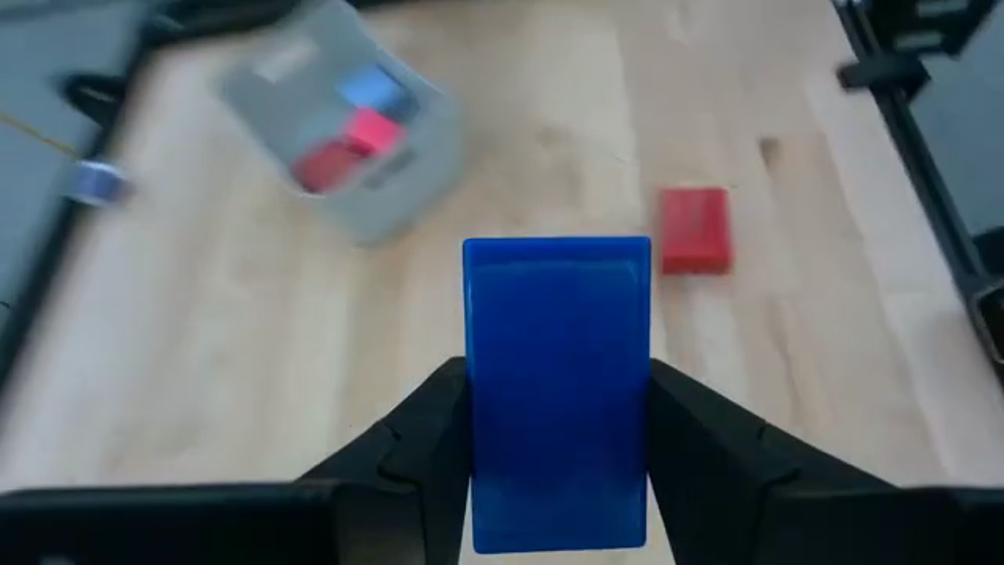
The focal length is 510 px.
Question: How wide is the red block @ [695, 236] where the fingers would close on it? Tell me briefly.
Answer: 1.8 in wide.

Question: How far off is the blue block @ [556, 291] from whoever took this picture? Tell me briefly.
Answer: The camera is 3.7 in from the blue block @ [556, 291].

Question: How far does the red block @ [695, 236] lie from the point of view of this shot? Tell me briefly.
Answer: It's 13.3 in away.

